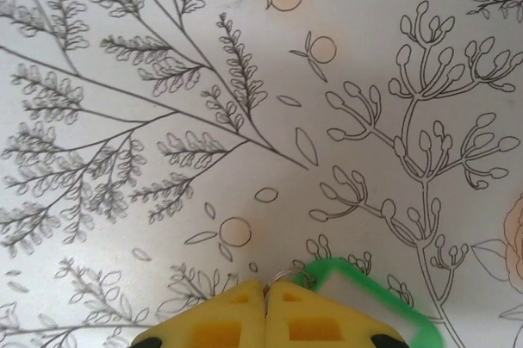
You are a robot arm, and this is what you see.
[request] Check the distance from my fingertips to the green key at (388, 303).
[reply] The Euclidean distance from the gripper fingertips to the green key at (388, 303) is 3.7 centimetres.
